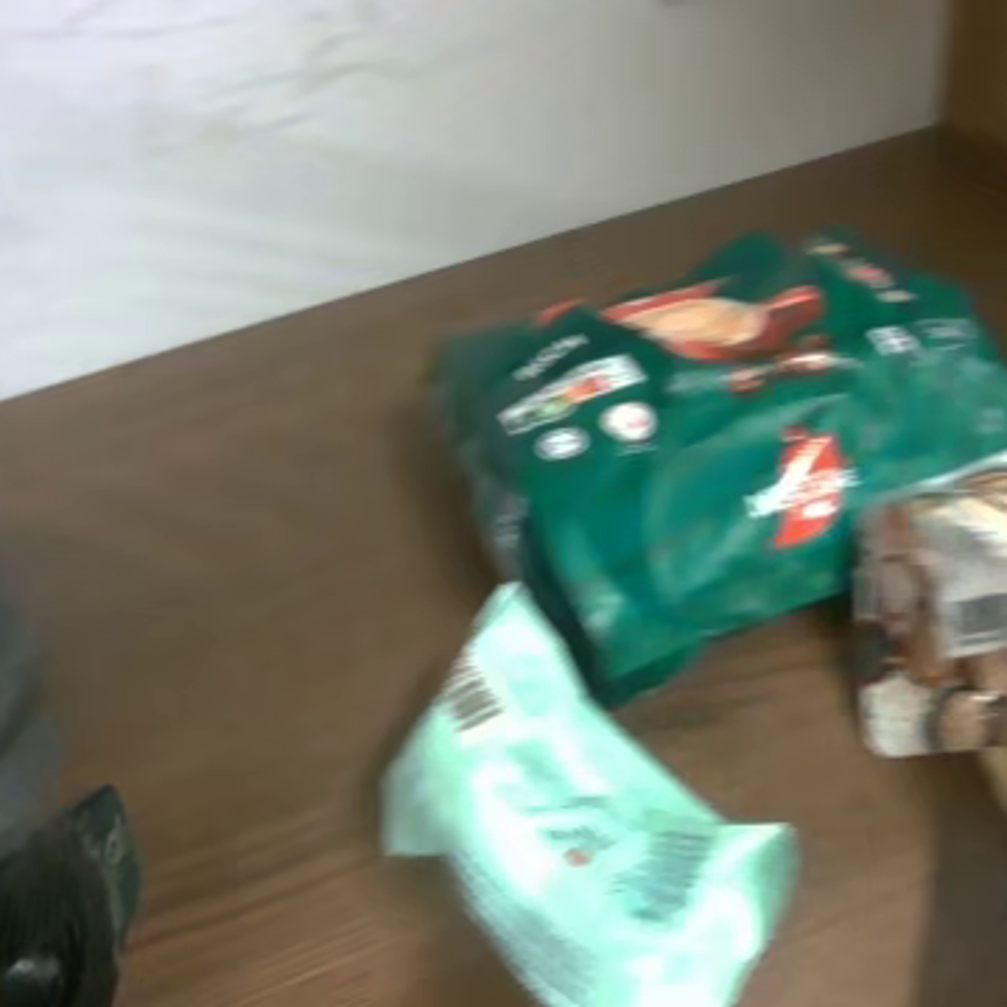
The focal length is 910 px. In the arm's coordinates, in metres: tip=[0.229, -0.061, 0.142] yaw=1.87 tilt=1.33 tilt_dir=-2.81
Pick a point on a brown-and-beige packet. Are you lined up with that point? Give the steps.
Brown-and-beige packet: pixel (974, 605)
Spot straight below the gripper: below the picture
Error right in the picture ≈ 0.099 m
Error up in the picture ≈ 0.140 m
Picture right, in the arm's axes = (cos(yaw), sin(yaw)) = (cos(1.87), sin(1.87)) = (-0.295, 0.956)
Picture up, in the arm's axes = (-sin(yaw), cos(yaw)) = (-0.956, -0.295)
Move = error right * picture right + error up * picture up = 0.099 * (-0.295, 0.956) + 0.140 * (-0.956, -0.295) = (-0.163, 0.053) m
Target = tip + move = (0.229, -0.061) + (-0.163, 0.053) = (0.066, -0.008) m
Length of the move = sqrt((-0.163)^2 + 0.053^2) = 0.171 m
Lined up (within 0.02 m)? 0.171 >= 0.02, so no
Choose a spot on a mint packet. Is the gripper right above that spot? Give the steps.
Mint packet: pixel (583, 823)
Spot straight below the gripper: below the picture
Error right in the picture ≈ -0.019 m
Error up in the picture ≈ 0.080 m
Picture right, in the arm's axes = (cos(yaw), sin(yaw)) = (cos(1.87), sin(1.87)) = (-0.295, 0.956)
Picture up, in the arm's axes = (-sin(yaw), cos(yaw)) = (-0.956, -0.295)
Move = error right * picture right + error up * picture up = -0.019 * (-0.295, 0.956) + 0.080 * (-0.956, -0.295) = (-0.071, -0.042) m
Target = tip + move = (0.229, -0.061) + (-0.071, -0.042) = (0.158, -0.103) m
Length of the move = sqrt((-0.071)^2 + (-0.042)^2) = 0.082 m
Lined up (within 0.02 m)? 0.082 >= 0.02, so no
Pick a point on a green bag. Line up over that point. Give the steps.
Green bag: pixel (737, 420)
Spot straight below the gripper: below the picture
Error right in the picture ≈ 0.038 m
Error up in the picture ≈ 0.207 m
Picture right, in the arm's axes = (cos(yaw), sin(yaw)) = (cos(1.87), sin(1.87)) = (-0.295, 0.956)
Picture up, in the arm's axes = (-sin(yaw), cos(yaw)) = (-0.956, -0.295)
Move = error right * picture right + error up * picture up = 0.038 * (-0.295, 0.956) + 0.207 * (-0.956, -0.295) = (-0.209, -0.025) m
Target = tip + move = (0.229, -0.061) + (-0.209, -0.025) = (0.020, -0.086) m
Length of the move = sqrt((-0.209)^2 + (-0.025)^2) = 0.210 m
Already lined up (within 0.02 m)? 0.210 >= 0.02, so no
